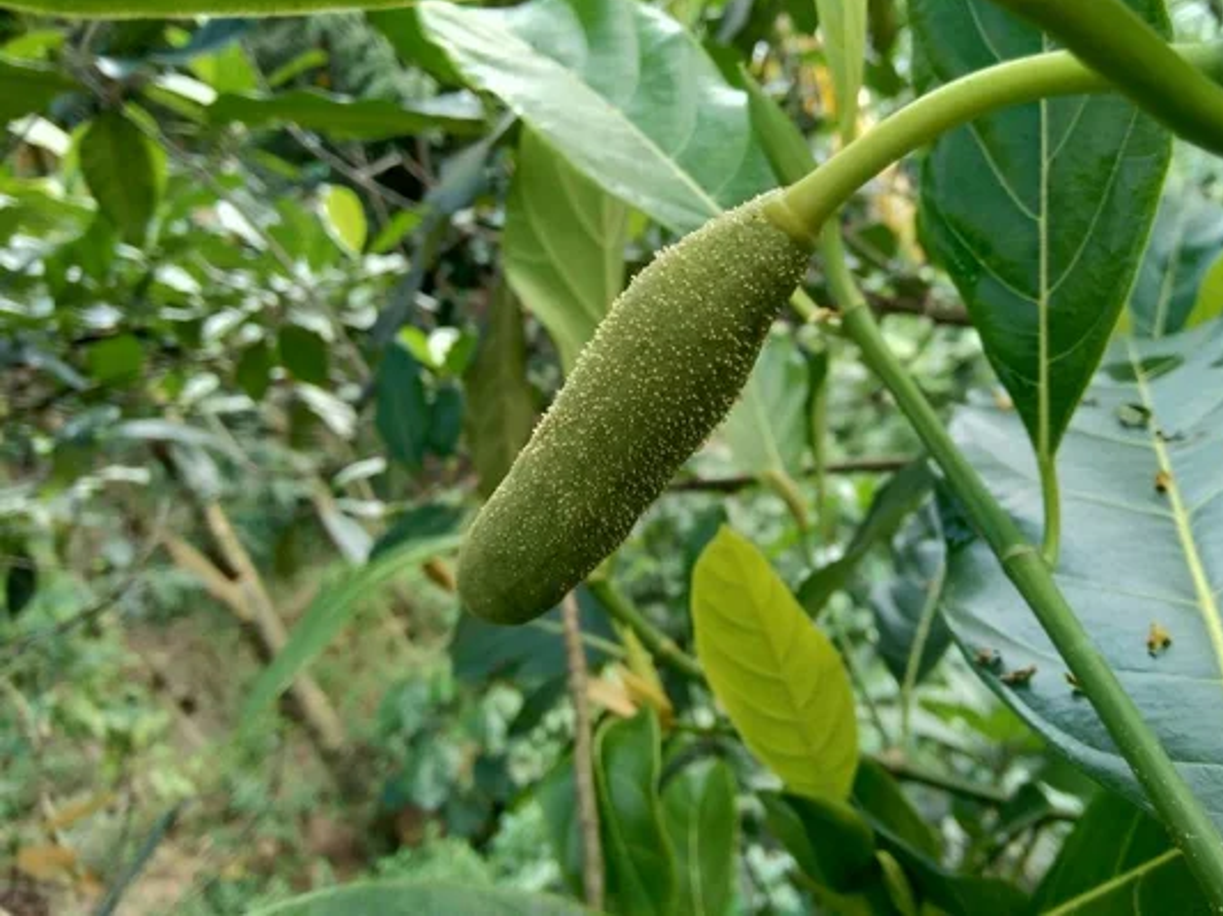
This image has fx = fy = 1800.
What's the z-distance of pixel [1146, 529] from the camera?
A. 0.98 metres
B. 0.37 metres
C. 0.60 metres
B

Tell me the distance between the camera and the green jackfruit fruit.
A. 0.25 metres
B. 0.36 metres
A

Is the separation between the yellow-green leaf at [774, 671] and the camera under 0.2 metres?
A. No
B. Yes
A

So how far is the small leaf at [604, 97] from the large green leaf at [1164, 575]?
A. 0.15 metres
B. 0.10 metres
A

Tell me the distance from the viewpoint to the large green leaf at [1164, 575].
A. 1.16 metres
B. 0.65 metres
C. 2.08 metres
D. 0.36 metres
D

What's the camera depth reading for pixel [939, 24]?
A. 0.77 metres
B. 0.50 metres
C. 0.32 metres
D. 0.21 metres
C

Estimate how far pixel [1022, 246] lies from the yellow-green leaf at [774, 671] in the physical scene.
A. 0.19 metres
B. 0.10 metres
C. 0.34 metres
B

